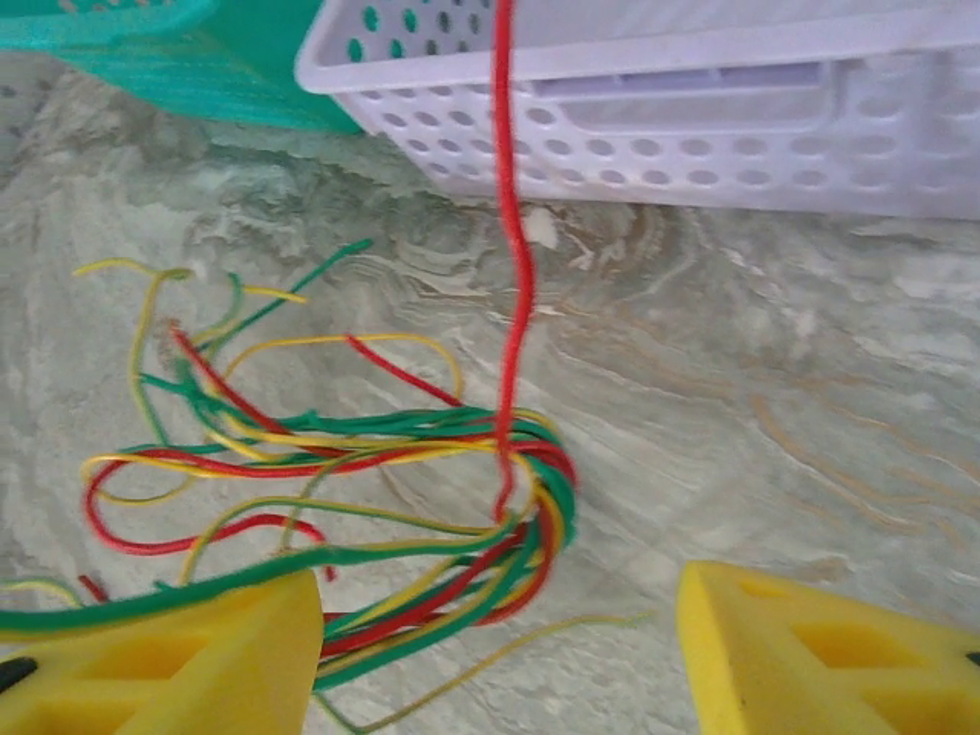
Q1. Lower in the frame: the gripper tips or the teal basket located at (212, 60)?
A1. the gripper tips

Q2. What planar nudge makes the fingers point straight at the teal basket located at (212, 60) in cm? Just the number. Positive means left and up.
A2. [11.3, 8.2]

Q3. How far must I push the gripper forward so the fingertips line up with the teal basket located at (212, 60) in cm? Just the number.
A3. 20.0

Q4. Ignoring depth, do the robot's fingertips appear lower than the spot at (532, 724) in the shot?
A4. no

